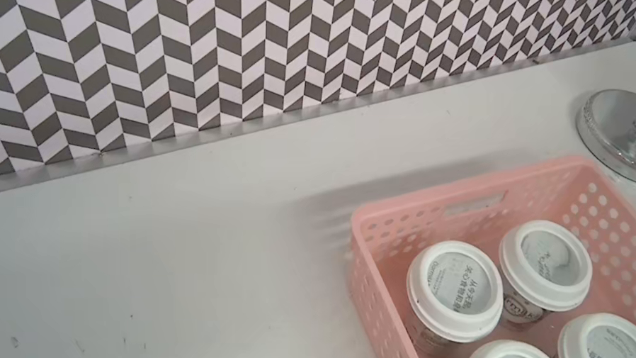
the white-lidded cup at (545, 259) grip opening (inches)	2.8
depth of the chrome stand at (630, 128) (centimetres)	60.3
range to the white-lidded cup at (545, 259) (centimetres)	39.4
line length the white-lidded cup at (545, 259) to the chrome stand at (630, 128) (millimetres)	312
